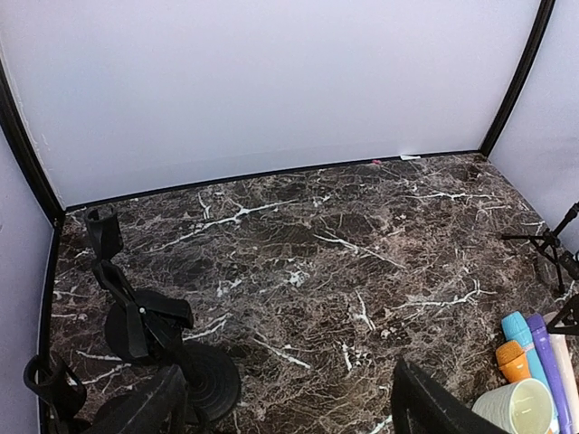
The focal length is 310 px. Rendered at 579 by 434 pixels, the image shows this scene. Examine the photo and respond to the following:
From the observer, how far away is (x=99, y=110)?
1.454 feet

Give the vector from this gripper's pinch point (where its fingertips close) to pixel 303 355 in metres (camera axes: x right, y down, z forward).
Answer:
(0.026, 0.129, 0.295)

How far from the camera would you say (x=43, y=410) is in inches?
10.98

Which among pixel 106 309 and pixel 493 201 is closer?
pixel 106 309

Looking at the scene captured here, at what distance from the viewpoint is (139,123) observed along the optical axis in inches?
19.27

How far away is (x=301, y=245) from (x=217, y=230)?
14.5 centimetres

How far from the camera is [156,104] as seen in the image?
1.561ft

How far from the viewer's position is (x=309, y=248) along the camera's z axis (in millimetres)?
513

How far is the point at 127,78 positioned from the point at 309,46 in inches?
12.33

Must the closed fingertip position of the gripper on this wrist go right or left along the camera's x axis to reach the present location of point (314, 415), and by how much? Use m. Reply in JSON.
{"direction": "right", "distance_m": 0.037}

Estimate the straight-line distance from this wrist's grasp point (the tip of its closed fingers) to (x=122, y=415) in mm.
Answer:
54

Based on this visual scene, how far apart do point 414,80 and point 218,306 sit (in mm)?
602

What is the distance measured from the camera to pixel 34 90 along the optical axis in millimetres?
366

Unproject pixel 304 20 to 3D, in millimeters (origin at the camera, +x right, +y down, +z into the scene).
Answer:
(37, -330, 446)

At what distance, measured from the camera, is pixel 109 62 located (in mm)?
394

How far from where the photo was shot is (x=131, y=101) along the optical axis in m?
0.454

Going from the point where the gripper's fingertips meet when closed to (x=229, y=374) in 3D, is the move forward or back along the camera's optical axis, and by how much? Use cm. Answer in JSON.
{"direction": "forward", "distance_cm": 25.4}

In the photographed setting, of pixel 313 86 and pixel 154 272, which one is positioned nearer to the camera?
pixel 154 272

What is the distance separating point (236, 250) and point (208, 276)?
6.5cm

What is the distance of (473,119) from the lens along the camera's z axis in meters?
0.745

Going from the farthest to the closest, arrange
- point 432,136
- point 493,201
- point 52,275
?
point 432,136
point 493,201
point 52,275

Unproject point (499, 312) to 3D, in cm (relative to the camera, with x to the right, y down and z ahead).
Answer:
(38.8, 16.8, 44.3)

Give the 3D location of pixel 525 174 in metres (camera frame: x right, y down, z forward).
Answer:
(0.731, -0.133, 0.731)

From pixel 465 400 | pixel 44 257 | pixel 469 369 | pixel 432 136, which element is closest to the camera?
pixel 465 400

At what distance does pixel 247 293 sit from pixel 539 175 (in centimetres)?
86.7

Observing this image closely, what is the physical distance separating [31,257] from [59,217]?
131mm

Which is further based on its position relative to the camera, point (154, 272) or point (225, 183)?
point (225, 183)
